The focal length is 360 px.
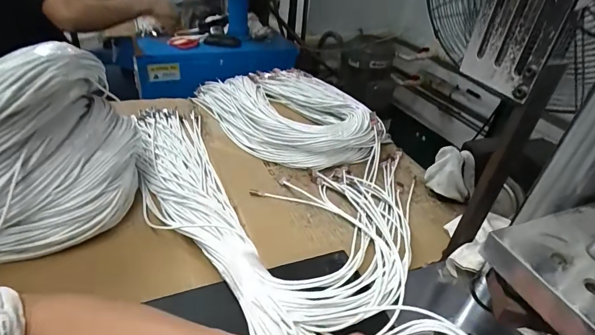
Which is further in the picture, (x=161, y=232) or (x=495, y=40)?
(x=161, y=232)

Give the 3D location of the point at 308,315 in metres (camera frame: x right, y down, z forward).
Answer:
(0.011, 0.146, 0.353)

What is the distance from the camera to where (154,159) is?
633mm

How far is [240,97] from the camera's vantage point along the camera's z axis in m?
0.79

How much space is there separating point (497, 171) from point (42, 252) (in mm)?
563

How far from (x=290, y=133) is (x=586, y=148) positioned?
432mm

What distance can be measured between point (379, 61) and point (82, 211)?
1410 mm

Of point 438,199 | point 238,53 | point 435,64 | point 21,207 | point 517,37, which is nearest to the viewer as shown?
point 517,37

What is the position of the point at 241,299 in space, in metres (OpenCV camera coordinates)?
(-0.057, 0.135, 0.368)

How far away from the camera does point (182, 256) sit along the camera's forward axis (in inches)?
18.06

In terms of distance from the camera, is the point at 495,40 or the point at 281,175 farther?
the point at 281,175

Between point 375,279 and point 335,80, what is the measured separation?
1507mm

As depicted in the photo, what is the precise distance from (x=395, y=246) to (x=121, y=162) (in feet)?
1.30

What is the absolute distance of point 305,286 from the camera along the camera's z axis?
37.7 cm

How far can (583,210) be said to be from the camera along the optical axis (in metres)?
0.29

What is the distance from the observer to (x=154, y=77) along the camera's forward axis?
1.11 metres

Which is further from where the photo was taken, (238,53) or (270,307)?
(238,53)

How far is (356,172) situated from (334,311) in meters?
0.35

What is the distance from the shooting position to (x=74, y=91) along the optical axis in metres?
0.46

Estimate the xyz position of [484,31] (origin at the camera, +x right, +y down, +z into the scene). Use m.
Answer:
(0.192, -0.139, 0.369)

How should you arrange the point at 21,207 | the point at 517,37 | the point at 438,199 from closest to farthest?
the point at 517,37 < the point at 21,207 < the point at 438,199

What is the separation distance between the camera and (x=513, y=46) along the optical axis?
0.34 metres

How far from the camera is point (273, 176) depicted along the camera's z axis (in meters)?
0.65
